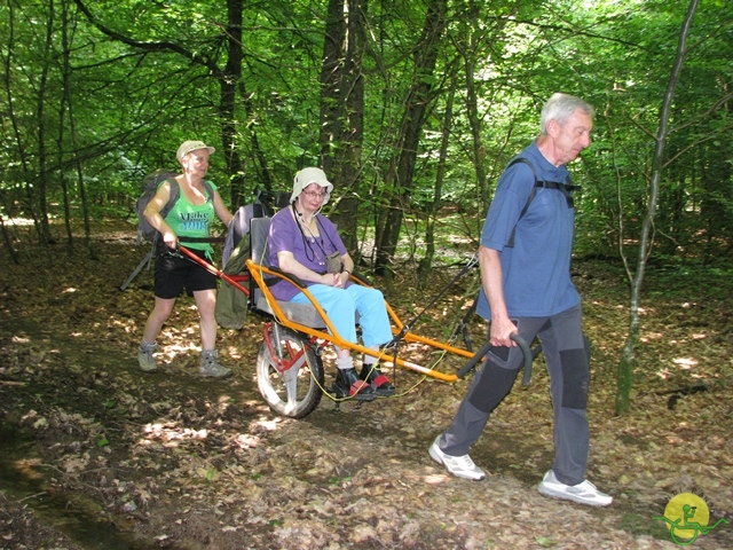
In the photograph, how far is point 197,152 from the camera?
5.68 metres

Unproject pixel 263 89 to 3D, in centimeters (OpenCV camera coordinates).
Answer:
(-132, -238, 875)

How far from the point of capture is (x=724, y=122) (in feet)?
19.1

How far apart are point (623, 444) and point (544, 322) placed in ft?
5.08

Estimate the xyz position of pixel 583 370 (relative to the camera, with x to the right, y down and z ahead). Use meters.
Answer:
(1.21, 0.53, 3.79)

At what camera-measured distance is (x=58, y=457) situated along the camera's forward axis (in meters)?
4.31

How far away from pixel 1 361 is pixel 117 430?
6.79 ft

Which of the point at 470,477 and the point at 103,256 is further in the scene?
the point at 103,256

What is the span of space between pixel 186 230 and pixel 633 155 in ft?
15.8

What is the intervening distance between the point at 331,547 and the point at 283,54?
7520mm

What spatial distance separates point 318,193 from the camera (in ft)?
16.6

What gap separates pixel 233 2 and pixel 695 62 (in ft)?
21.2

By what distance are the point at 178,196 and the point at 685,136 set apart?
18.3ft

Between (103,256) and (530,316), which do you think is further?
(103,256)

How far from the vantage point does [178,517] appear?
3652 mm

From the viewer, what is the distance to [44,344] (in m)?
6.75

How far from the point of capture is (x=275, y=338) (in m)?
5.27

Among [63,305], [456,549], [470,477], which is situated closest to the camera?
[456,549]

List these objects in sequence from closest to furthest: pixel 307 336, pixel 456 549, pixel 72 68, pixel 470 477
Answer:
pixel 456 549, pixel 470 477, pixel 307 336, pixel 72 68

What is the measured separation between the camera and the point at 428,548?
3379mm

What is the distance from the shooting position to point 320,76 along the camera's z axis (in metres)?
7.53

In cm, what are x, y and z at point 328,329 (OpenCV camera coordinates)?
(-27, 39, 482)

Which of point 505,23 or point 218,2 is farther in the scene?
point 218,2
